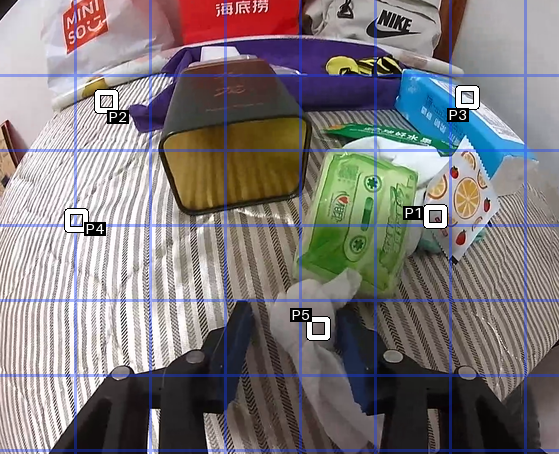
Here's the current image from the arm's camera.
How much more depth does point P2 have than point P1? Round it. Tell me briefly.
Around 0.16 m deeper.

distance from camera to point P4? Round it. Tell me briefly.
Depth: 0.16 m.

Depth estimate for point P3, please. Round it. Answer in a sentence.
The depth is 0.20 m.

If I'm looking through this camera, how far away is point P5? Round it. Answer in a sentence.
It's 0.10 m away.

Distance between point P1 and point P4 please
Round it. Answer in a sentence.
It comes to 0.26 m.

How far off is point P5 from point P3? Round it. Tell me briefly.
~0.28 m

